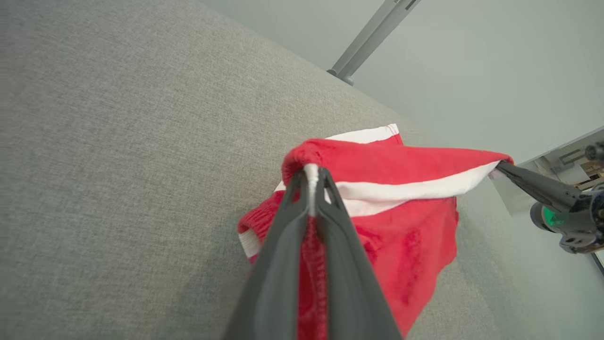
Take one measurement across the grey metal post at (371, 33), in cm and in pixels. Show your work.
Actual span ~ 6.8 cm
Endpoints: (363, 27), (382, 42)
Span in pixels = sqrt((382 - 363)**2 + (42 - 27)**2) = 24 px
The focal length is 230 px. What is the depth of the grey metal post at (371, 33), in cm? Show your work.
Depth = focal length * actual span / span in pixels = 230 * 6.8 / 24 = 65.2 cm
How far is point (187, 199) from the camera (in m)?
0.16
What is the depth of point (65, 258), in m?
0.11
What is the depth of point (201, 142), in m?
0.18
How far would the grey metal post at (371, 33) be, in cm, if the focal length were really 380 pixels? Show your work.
Depth = focal length * actual span / span in pixels = 380 * 6.8 / 24 = 107.7 cm
